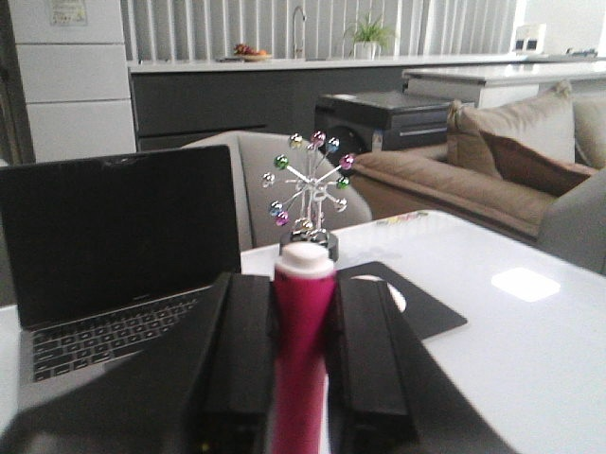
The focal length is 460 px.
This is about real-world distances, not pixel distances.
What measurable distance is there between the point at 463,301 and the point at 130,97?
269.4 centimetres

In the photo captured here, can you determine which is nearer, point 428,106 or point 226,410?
point 226,410

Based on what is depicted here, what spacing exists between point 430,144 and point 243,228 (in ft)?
4.33

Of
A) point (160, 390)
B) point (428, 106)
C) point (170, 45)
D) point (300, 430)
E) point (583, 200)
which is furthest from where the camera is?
point (170, 45)

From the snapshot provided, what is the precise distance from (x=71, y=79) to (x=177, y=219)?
2.48 m

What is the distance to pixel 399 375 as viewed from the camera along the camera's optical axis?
0.08m

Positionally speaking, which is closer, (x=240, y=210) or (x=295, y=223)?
(x=295, y=223)

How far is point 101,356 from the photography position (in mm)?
545

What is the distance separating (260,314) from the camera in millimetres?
100

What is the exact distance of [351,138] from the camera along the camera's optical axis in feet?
7.03

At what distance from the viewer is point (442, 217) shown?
1.00 metres

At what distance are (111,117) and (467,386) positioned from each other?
283.3cm

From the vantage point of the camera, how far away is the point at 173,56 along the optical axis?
143.10 inches

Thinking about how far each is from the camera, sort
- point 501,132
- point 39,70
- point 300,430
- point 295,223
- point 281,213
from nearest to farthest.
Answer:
point 300,430
point 281,213
point 295,223
point 501,132
point 39,70

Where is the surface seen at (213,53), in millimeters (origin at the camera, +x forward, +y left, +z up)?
(3754, 727, 1228)

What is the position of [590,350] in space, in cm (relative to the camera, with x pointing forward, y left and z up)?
(58.0, -35.5, -17.9)

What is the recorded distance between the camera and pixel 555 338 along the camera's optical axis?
1.976 ft

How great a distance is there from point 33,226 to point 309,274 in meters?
0.58

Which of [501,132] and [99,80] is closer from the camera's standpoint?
[501,132]

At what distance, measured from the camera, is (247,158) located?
1.04 metres

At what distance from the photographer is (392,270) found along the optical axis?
30.37 inches

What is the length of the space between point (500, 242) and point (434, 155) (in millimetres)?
1111

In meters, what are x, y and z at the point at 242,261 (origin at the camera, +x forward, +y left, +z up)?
(0.801, 0.105, -0.096)
